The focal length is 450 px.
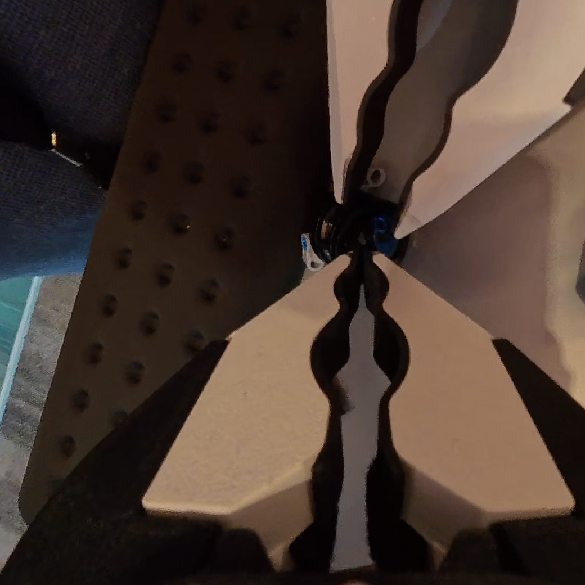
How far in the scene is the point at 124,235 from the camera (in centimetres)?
21.0

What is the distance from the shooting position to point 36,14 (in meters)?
0.181

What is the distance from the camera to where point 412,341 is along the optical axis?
0.091m

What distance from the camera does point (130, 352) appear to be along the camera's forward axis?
0.669 feet

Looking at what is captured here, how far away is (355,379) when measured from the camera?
17.8 cm

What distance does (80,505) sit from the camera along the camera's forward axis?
6.8 centimetres

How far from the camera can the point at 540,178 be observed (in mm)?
153

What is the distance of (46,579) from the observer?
0.060 meters
